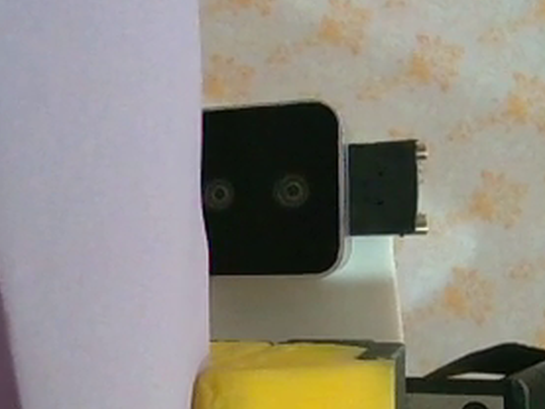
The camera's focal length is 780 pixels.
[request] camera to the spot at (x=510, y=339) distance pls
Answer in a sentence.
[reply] The spot at (x=510, y=339) lies at roughly 29.2 inches from the camera.
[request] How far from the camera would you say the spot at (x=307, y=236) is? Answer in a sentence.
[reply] The range from the camera to the spot at (x=307, y=236) is 7.6 inches.
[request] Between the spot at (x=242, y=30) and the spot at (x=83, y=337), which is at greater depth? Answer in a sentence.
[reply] In terms of distance to the camera, between the spot at (x=242, y=30) and the spot at (x=83, y=337) the larger belongs to the spot at (x=242, y=30).
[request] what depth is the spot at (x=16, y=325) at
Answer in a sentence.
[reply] The spot at (x=16, y=325) sits 2.5 inches from the camera.
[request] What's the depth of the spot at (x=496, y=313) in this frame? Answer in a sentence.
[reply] The spot at (x=496, y=313) has a depth from the camera of 29.3 inches.
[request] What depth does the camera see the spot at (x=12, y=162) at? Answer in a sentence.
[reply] Relative to the camera, the spot at (x=12, y=162) sits at a depth of 2.5 inches.
